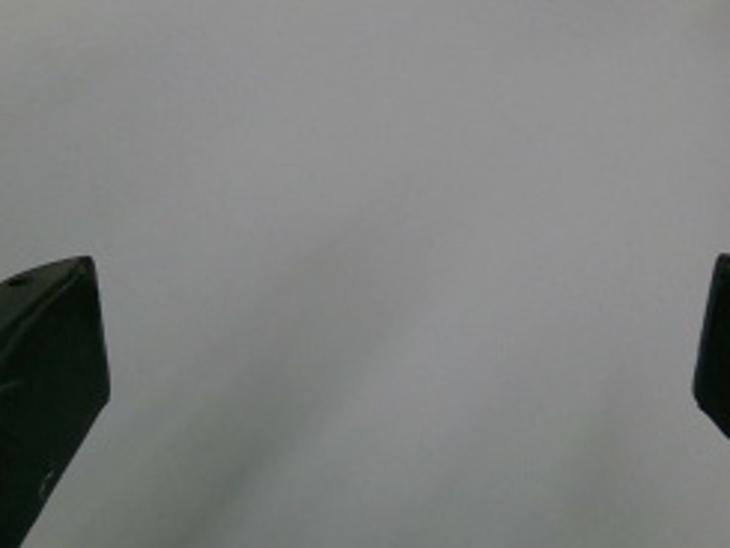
(1) what depth is the surface at [579, 117] at
Report lengths in centimeters. Round it. Format: JSON
Solution: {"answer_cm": 21}
(2) The surface at [370, 55]: less than 40 cm from camera? Format: JSON
Solution: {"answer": true}
(3) What distance separates the surface at [347, 537] from the camera? Report lengths in centimeters. Round it. Format: JSON
Solution: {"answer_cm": 15}
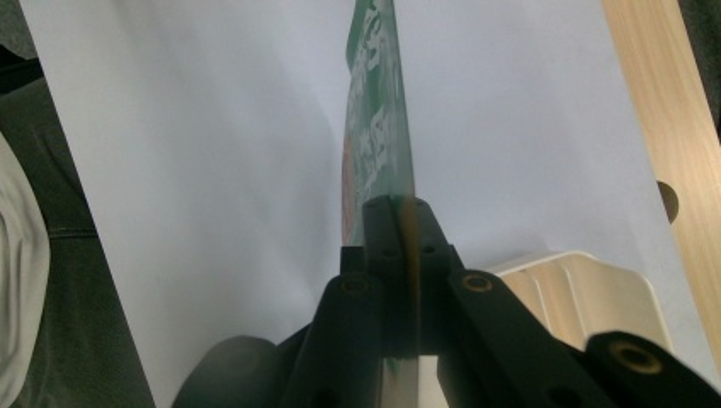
(4) what depth is the surface at [432, 126] at
Report lengths in centimeters. Round it. Format: JSON
Solution: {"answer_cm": 33}
(5) The surface at [99, 45]: less than 52 cm from camera? Format: JSON
Solution: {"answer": true}
(6) What distance separates the surface at [512, 60] from the camera? Report lengths in centimeters. Round it. Format: JSON
Solution: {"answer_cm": 33}
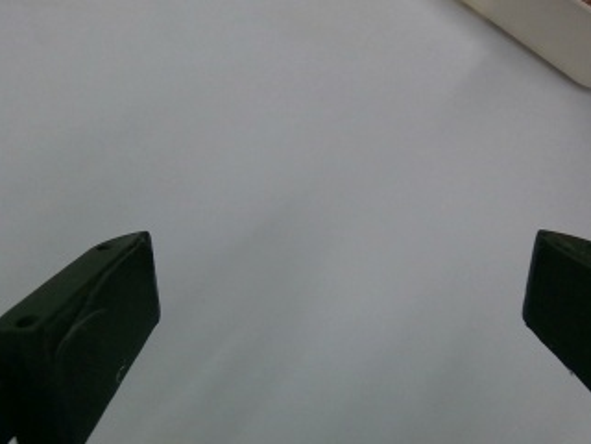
(7) what depth is the surface at [398, 23] at
Report lengths in centimeters. Round it. Format: JSON
Solution: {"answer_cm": 30}
(8) The tray near [575, 43]: less than 55 cm from camera? Format: JSON
Solution: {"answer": true}
(9) What distance separates the surface at [224, 117] from the camera? Report lengths in centimeters. Round it. Format: JSON
Solution: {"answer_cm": 23}
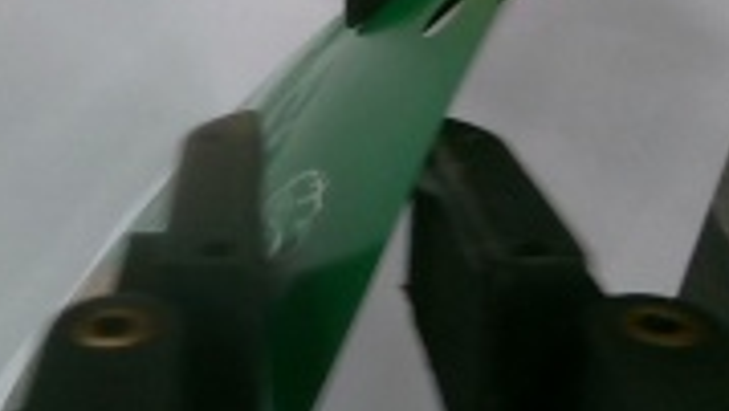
(10) what depth is the surface at [34, 181] at
Report lengths in centimeters. Round it. Format: JSON
Solution: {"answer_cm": 31}
(11) The surface at [596, 177]: less than 85 cm from camera? Format: JSON
Solution: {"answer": true}
(12) What distance separates the surface at [539, 266] from the camera? Report lengths in centimeters. Round it. Format: JSON
Solution: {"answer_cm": 8}
